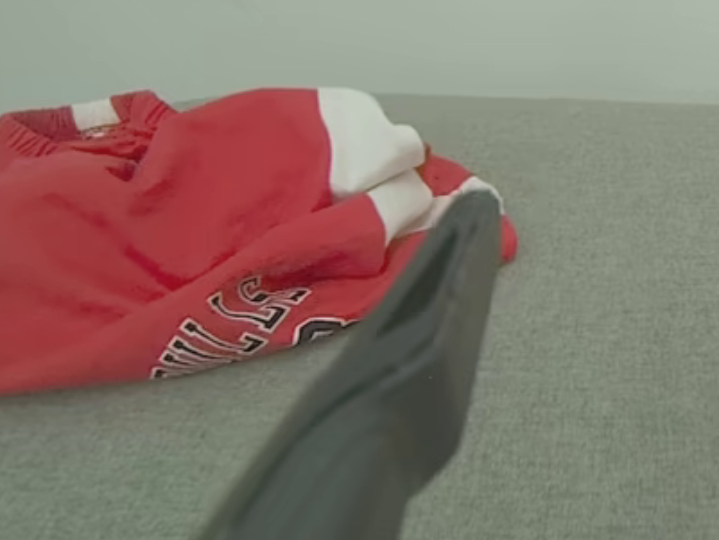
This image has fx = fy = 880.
Query: How far is pixel 646,264 from where the picture was taken, in cm? Roughly is fine.
Result: I'd estimate 32cm.
Query: whats closer to the camera pixel 103,465 or pixel 662,537
Result: Pixel 662,537, I think.
Query: Compute the depth of pixel 217,429 in camera coordinates. Answer in cm. Roughly is fine.
Result: About 30cm.
Query: Give the depth of pixel 9,524 relative to the camera. Answer in cm. Roughly is fine.
Result: 29cm.
